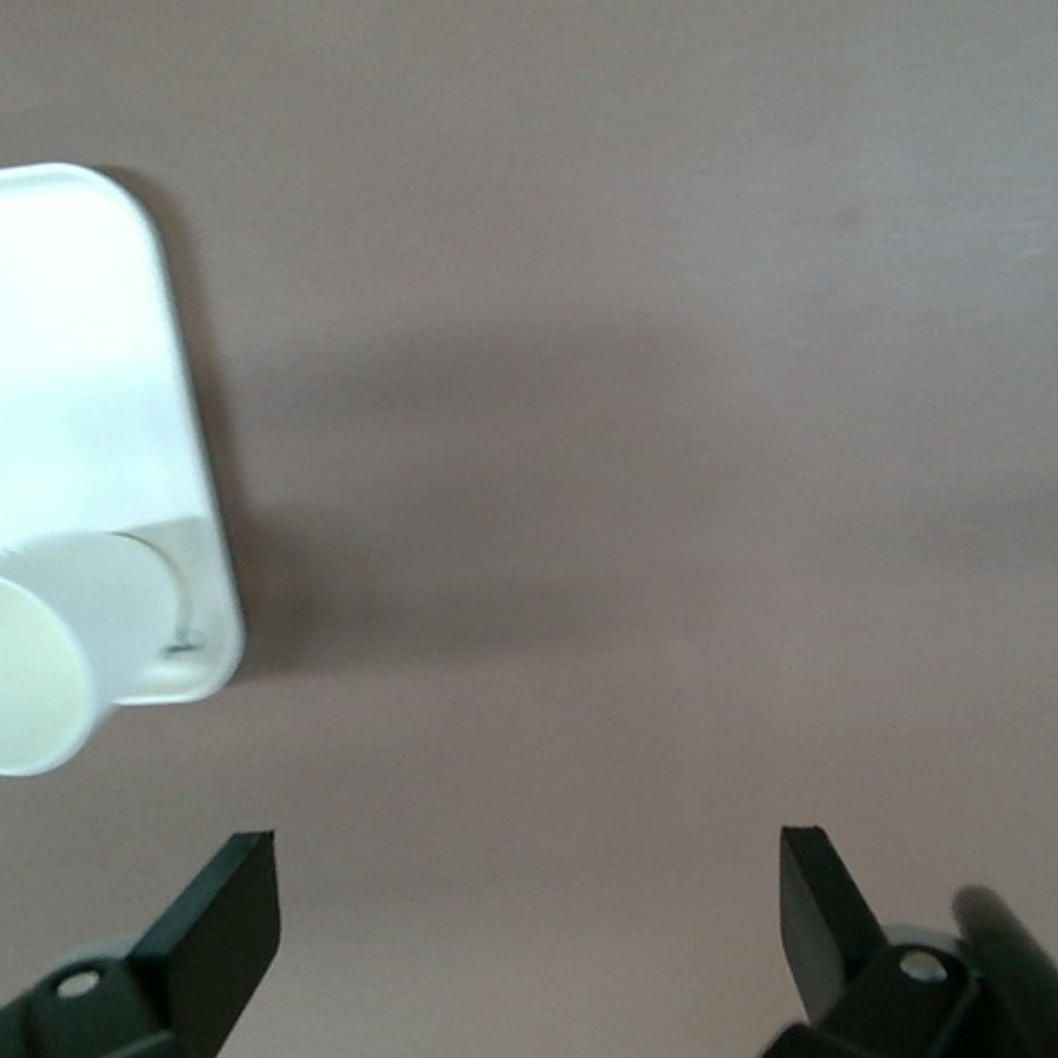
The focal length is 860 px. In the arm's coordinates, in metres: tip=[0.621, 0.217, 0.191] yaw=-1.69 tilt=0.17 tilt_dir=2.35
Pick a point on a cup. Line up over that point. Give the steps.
Cup: at (9, 655)
Where the gripper would land: (604, 559)
Error right in the picture ≈ -0.220 m
Error up in the picture ≈ -0.022 m
Picture right, in the arm's axes = (cos(yaw), sin(yaw)) = (cos(-1.69), sin(-1.69)) = (-0.119, -0.993)
Picture up, in the arm's axes = (-sin(yaw), cos(yaw)) = (0.993, -0.119)
Move = error right · picture right + error up · picture up = -0.220 · (-0.119, -0.993) + (-0.022) · (0.993, -0.119) = (0.004, 0.221) m
Goal = tip + move = (0.621, 0.217) + (0.004, 0.221) = (0.625, 0.438) m
Distance to move = √(0.004² + 0.221²) = 0.221 m
Lined up before the move (within 0.02 m)? 0.221 ≥ 0.02, so no
